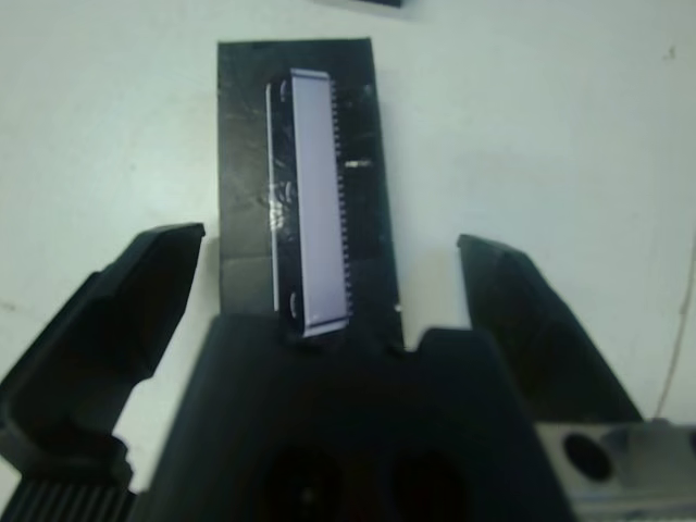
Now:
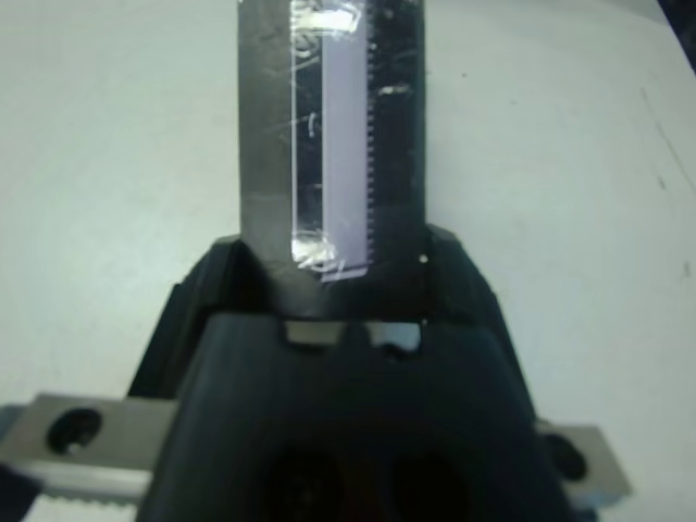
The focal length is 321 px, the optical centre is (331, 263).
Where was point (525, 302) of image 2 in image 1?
[516, 61]
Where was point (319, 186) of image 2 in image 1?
moved
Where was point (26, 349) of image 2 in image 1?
[93, 82]
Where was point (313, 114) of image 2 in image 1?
moved
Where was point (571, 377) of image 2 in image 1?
[547, 120]
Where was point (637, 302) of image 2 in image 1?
[621, 70]
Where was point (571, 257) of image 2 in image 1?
[565, 28]
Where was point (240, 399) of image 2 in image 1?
on the gripper
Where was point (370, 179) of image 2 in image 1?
moved
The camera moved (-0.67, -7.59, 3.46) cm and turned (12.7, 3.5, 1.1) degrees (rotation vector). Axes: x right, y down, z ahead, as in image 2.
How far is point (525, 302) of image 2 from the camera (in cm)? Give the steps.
Same point in image 1: (516, 61)
Lens distortion: small
Corrected for the turn = (516, 61) rotated by (-12.7, -3.5, -1.1) degrees = (471, 151)
Shift in y = 151 - 302 = -151 px
Pixels from centre = 151 - 263 = -112 px
Depth = (focal length * move down - pixels from centre * move ahead) / shift = (321 * (-7.59) - (-112) * 3.46) / (-151) = (-2436.39 - (-387.52)) / (-151) = -2048.87 / (-151) = 13.6 cm
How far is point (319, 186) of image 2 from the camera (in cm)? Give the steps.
Same point in image 1: it moved, so can't triangulate
Depth ~ 9.3 cm
